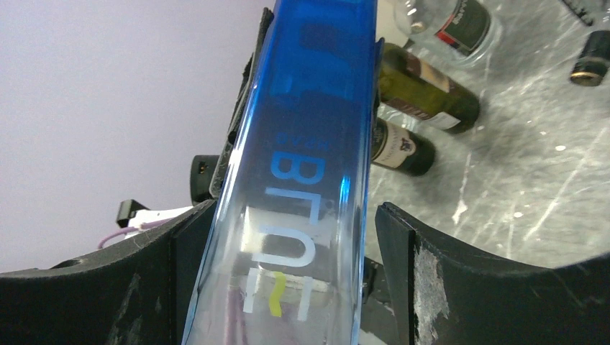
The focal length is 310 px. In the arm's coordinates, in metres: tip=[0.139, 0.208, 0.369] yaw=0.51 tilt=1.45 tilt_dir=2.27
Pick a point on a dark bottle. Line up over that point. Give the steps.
Dark bottle: at (403, 151)
Going straight down, the gripper lands at: (595, 276)
Error right in the picture ~ -0.152 m
Error up in the picture ~ 0.202 m
Picture right, in the arm's axes = (cos(yaw), sin(yaw)) = (cos(0.51), sin(0.51)) = (0.873, 0.488)
Picture up, in the arm's axes = (-sin(yaw), cos(yaw)) = (-0.488, 0.873)
Move = error right * picture right + error up * picture up = -0.152 * (0.873, 0.488) + 0.202 * (-0.488, 0.873) = (-0.231, 0.102) m
Target = tip + move = (0.139, 0.208) + (-0.231, 0.102) = (-0.092, 0.310) m
Distance to move = sqrt((-0.231)**2 + 0.102**2) = 0.253 m
Lined up before the move (within 0.02 m)? 0.253 >= 0.02, so no
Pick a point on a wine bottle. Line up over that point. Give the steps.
Wine bottle: at (418, 90)
Going straight down, the gripper lands at: (595, 276)
Error right in the picture ~ -0.066 m
Error up in the picture ~ 0.233 m
Picture right, in the arm's axes = (cos(yaw), sin(yaw)) = (cos(0.51), sin(0.51)) = (0.873, 0.488)
Picture up, in the arm's axes = (-sin(yaw), cos(yaw)) = (-0.488, 0.873)
Move = error right * picture right + error up * picture up = -0.066 * (0.873, 0.488) + 0.233 * (-0.488, 0.873) = (-0.171, 0.171) m
Target = tip + move = (0.139, 0.208) + (-0.171, 0.171) = (-0.032, 0.379) m
Distance to move = sqrt((-0.171)**2 + 0.171**2) = 0.242 m
Lined up before the move (within 0.02 m)? 0.242 >= 0.02, so no
